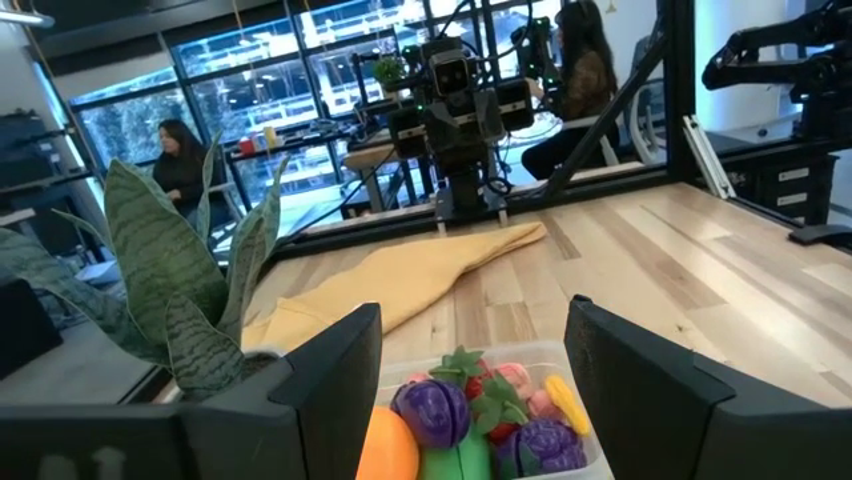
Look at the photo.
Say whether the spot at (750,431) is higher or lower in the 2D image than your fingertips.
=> lower
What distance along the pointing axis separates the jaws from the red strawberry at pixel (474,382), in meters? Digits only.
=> 0.139
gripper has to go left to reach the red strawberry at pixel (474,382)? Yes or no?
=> no
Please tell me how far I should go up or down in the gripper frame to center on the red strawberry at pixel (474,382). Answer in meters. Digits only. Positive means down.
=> 0.126
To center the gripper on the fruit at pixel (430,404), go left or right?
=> left
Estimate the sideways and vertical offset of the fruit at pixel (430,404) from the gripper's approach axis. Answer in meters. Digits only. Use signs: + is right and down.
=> [-0.010, 0.111]
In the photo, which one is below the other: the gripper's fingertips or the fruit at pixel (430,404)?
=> the fruit at pixel (430,404)
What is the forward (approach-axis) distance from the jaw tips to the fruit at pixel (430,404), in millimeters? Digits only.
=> 99
